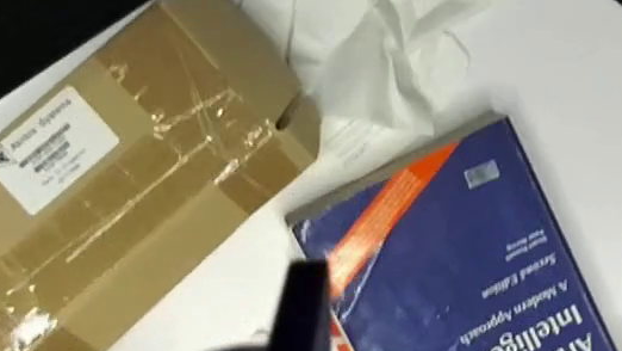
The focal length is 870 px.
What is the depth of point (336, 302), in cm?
64.6
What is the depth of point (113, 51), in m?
0.577
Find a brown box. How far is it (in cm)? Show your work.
Position in the image: (105, 203)
Edges: (19, 115), (169, 291)
Size in pixels = sqrt((169 - 19)**2 + (291 - 115)**2) = 231 px
Physical size ~ 15.1 cm
Depth = focal length * physical size / size in pixels = 870 * 15.1 / 231 = 56.9 cm
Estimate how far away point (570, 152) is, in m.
0.698
